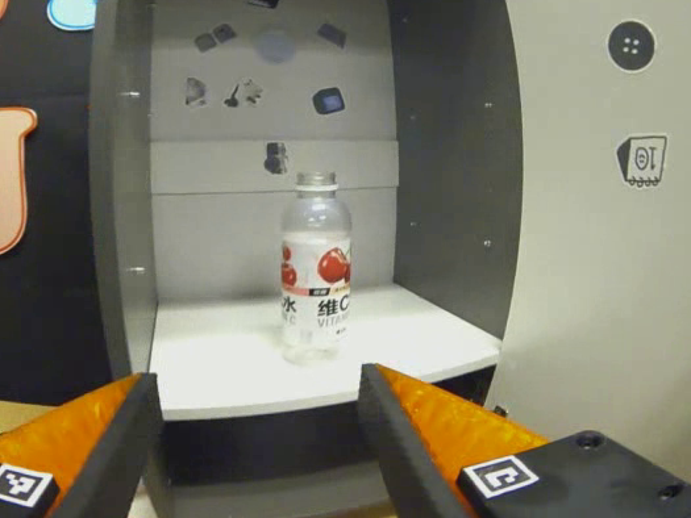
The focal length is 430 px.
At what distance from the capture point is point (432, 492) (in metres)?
0.085

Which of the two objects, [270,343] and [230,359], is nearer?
[230,359]

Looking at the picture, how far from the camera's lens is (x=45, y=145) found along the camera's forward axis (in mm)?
583

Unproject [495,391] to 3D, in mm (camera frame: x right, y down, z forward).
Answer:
(167, 167, 424)

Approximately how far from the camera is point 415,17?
0.502 meters

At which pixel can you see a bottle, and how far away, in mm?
(315,267), 369 mm

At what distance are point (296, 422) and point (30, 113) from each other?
740 millimetres

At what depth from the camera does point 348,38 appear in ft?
1.820

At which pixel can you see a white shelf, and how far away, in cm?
[227, 360], 40.4 cm

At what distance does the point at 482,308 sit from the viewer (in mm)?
477

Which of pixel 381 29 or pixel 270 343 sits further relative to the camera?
pixel 381 29

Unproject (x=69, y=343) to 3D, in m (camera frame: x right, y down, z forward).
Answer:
(-0.523, 0.216, 0.697)

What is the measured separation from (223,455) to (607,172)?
0.557m

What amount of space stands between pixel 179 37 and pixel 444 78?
0.360m

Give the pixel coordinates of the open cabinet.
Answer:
(123,103)

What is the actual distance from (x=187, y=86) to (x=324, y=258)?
1.125 ft

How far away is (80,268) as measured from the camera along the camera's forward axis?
665mm

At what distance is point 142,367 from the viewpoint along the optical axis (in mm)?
323

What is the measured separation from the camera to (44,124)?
0.572m

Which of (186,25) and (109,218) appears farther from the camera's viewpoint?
(186,25)
